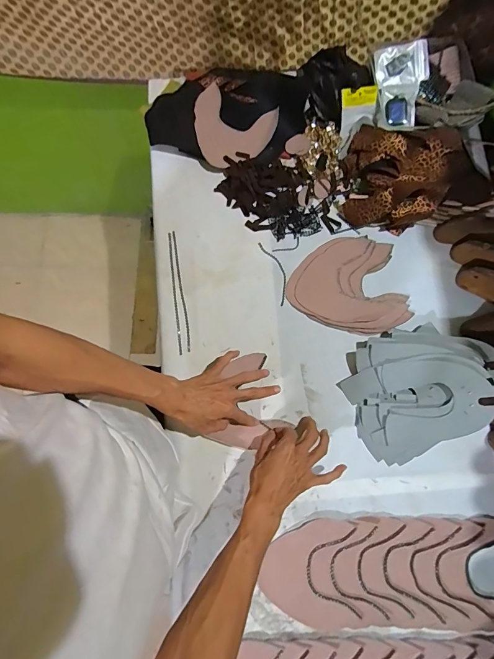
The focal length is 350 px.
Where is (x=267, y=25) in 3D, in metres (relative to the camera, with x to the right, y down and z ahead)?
(0.044, -0.646, 0.744)

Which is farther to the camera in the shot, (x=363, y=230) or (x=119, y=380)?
(x=363, y=230)

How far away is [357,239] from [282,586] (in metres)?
0.627

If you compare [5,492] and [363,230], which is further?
[363,230]

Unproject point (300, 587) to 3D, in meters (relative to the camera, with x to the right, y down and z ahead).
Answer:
(0.087, 0.424, 0.574)

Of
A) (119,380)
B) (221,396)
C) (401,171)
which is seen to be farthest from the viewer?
(401,171)

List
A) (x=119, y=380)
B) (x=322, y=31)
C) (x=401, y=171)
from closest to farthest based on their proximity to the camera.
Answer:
(x=119, y=380) < (x=401, y=171) < (x=322, y=31)

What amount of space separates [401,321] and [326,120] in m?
0.420

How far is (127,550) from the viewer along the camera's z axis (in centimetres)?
30.7

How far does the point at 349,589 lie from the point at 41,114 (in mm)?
1324

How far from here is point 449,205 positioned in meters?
0.666

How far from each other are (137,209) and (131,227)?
0.306ft

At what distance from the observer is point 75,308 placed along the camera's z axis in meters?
1.452

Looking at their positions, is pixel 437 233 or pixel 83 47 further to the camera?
pixel 83 47

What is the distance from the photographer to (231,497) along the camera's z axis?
60.1cm

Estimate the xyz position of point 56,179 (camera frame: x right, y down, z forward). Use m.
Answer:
(-0.710, -0.559, 1.308)

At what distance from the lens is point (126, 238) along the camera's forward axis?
5.089 ft

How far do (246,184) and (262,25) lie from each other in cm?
37.0

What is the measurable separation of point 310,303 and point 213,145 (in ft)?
1.208

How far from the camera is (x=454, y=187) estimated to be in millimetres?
657

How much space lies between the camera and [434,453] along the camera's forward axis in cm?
62.3

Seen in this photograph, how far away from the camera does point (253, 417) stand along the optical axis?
62.0cm

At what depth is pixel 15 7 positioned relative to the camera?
0.718 meters
